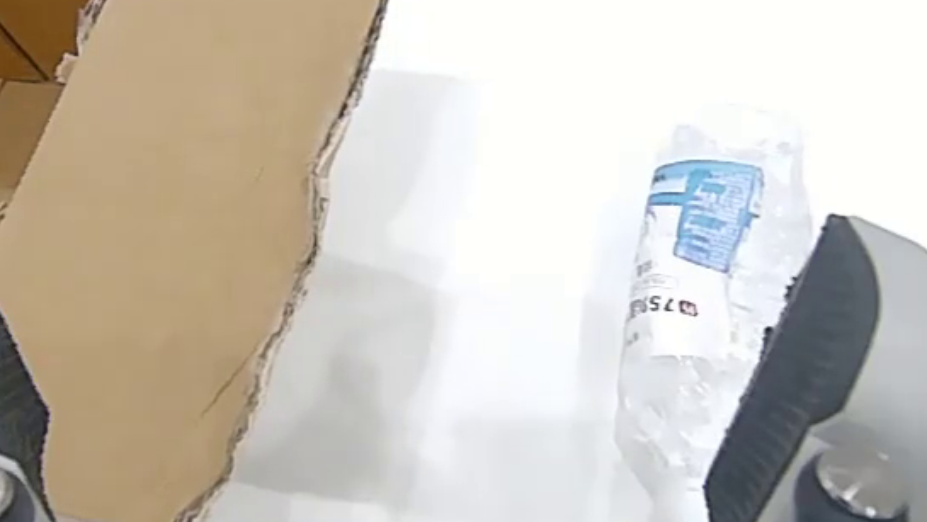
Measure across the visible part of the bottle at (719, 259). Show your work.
Physical size ≈ 17.7 cm
Opposite edges: (660, 511), (755, 109)
Size in pixels = √((755 - 660)² + (511 - 109)²) = 413 px
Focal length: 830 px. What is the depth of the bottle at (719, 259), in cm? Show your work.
Depth = focal length · physical size / size in pixels = 830 · 17.7 / 413 = 35.6 cm
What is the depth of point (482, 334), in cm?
38.6
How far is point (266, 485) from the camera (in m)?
0.37
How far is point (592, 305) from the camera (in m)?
0.39
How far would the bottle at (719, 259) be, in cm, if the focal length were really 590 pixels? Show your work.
Depth = focal length · physical size / size in pixels = 590 · 17.7 / 413 = 25.3 cm
